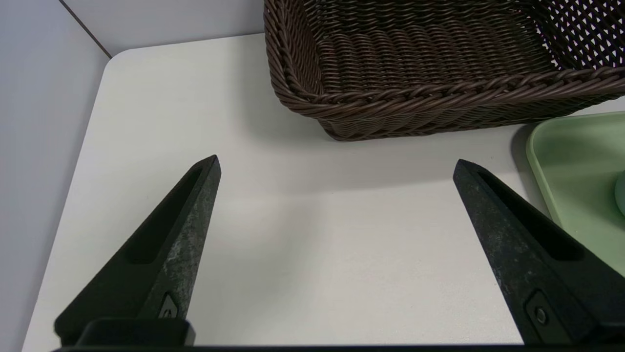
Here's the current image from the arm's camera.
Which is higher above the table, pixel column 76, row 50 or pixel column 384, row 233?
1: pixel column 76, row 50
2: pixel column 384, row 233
1
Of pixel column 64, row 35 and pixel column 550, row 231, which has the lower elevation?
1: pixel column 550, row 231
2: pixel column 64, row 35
2
